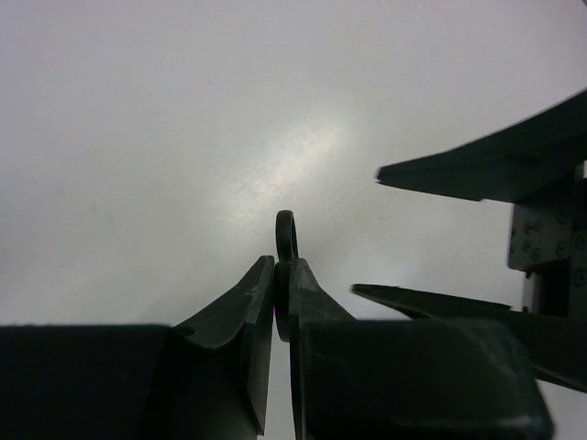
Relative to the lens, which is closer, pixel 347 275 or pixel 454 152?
pixel 454 152

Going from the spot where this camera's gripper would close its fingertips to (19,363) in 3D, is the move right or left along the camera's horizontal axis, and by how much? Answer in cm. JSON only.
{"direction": "left", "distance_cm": 1.9}

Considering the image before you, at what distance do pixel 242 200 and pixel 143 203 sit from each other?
101 millimetres

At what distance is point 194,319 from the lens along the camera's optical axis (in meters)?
0.085

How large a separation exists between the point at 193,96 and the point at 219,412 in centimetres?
37.9

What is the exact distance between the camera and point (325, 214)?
416mm

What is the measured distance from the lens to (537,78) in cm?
52.1

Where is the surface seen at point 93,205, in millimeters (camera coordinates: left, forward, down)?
(200, 351, -19)

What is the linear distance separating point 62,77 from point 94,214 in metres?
0.140

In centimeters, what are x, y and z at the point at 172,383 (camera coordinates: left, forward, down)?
(1.4, 4.1, 1.8)

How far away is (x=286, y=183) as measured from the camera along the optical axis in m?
0.406

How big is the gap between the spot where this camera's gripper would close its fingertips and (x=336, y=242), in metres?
0.273

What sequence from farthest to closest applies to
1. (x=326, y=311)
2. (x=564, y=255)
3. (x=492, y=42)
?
1. (x=492, y=42)
2. (x=564, y=255)
3. (x=326, y=311)

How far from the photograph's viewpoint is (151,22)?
14.84 inches

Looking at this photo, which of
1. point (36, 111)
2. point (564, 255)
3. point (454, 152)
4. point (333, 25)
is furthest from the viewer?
point (333, 25)

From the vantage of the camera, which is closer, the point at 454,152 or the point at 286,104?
the point at 454,152

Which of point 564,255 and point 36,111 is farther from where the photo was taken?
point 36,111

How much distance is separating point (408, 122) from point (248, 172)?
21.8cm

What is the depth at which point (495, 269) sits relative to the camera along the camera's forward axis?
47.7 centimetres

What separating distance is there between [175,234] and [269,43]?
0.793ft

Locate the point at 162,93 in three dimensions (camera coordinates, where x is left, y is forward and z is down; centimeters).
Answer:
(14.1, 37.6, -13.8)

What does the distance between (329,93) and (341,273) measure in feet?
0.706

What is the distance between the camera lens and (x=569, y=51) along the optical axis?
543mm

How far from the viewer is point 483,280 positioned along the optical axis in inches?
18.51

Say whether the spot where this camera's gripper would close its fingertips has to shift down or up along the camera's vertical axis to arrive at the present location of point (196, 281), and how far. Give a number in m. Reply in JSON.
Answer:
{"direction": "down", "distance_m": 0.043}

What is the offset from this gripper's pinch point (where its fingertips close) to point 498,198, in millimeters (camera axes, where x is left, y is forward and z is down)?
(-116, 44, -31)

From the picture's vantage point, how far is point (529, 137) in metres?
0.147
